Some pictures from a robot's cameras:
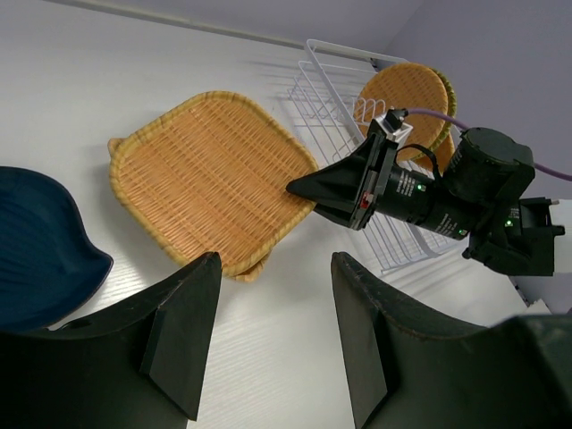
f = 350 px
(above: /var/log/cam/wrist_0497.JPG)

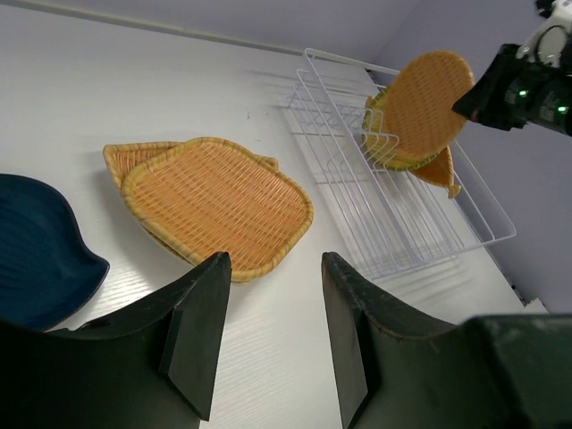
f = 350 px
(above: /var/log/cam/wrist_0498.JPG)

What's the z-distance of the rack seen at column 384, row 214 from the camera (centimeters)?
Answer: 64.7 centimetres
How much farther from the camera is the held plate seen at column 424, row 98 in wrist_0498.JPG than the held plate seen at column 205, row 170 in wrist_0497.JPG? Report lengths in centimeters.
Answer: 22.0 centimetres
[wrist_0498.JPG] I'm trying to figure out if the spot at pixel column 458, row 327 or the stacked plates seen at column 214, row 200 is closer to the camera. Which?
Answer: The spot at pixel column 458, row 327
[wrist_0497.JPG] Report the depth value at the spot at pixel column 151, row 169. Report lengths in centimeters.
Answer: 36.8 centimetres
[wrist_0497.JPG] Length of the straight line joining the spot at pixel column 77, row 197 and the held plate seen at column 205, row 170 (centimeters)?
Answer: 13.7 centimetres
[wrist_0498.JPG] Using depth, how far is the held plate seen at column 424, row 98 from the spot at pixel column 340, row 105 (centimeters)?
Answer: 20.4 centimetres
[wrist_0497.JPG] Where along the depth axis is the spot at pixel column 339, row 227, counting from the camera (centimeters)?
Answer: 55.1 centimetres
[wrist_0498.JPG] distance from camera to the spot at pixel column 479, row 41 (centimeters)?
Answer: 76.9 centimetres
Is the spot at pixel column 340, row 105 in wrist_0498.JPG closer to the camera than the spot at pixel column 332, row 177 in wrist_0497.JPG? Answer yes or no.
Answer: No
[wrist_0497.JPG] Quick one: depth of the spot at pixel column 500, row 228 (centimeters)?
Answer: 35.3 centimetres
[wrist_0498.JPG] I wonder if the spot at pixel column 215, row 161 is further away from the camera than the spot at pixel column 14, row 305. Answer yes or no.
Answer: Yes
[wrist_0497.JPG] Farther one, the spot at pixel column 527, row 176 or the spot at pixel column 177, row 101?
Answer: The spot at pixel column 177, row 101
